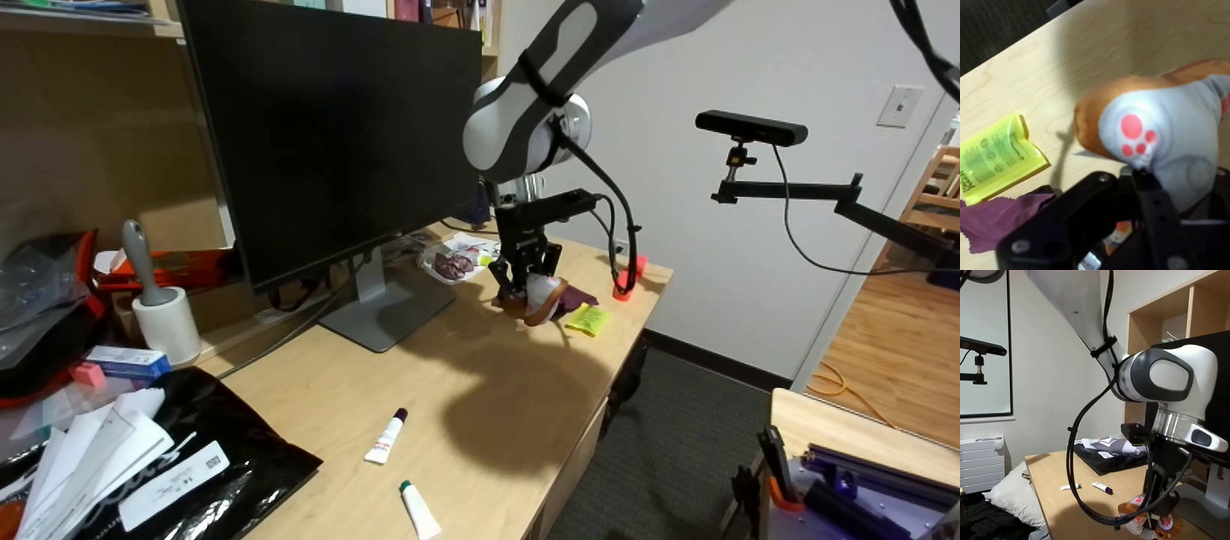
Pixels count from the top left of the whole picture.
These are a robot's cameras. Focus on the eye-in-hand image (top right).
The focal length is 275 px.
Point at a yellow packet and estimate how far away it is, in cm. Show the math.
Pixel: (997, 158)
Endpoints: (979, 132), (1010, 187)
Size in the image = √((1010 - 979)² + (187 - 132)²) = 63 px
Physical size ≈ 6.3 cm
Distance = focal length · physical size / size in the image = 275 · 6.3 / 63 = 27.5 cm
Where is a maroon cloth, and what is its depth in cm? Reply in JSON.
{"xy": [989, 225], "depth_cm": 23.5}
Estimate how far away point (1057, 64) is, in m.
0.269
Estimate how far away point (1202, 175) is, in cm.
11.6
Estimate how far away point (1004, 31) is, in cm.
107.5
